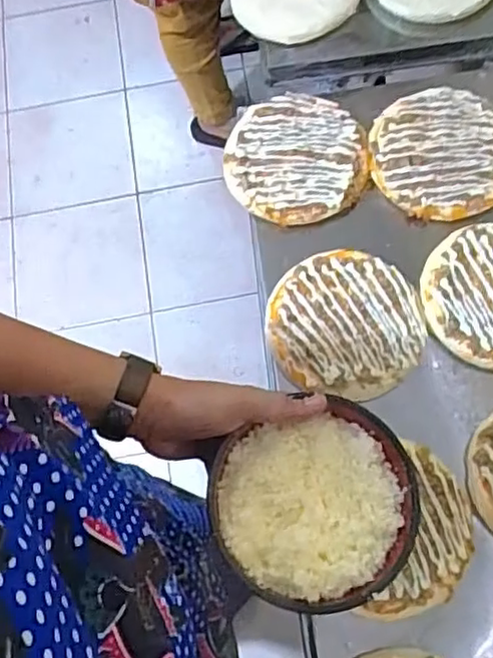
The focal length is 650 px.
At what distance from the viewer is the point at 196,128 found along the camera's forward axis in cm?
165.8

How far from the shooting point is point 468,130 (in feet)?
2.264

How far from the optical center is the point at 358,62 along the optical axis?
773 mm

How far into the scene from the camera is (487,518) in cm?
56.7

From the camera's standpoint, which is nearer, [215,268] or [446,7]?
[446,7]

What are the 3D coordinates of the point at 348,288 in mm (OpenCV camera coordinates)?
(100, -39, 636)

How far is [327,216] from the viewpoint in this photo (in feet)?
2.237

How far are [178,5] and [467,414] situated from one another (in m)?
0.924

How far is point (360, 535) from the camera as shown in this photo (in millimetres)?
450

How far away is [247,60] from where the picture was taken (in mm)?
1751

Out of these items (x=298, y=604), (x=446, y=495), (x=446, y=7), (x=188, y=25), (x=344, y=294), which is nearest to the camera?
(x=298, y=604)

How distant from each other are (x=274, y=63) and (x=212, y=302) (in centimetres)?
77.5

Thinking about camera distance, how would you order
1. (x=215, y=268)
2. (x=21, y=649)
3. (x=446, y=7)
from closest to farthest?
(x=21, y=649), (x=446, y=7), (x=215, y=268)

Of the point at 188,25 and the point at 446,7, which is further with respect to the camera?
the point at 188,25

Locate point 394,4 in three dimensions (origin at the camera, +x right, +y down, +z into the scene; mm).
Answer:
(177, -388, 771)

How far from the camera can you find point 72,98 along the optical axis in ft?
5.845

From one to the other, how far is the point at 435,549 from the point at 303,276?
278mm

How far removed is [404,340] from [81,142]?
50.67 inches

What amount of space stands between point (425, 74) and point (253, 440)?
0.539 meters

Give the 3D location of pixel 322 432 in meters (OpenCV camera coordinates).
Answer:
(0.055, 0.075, 0.474)

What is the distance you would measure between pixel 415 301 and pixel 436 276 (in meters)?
0.035

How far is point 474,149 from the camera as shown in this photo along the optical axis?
26.74 inches
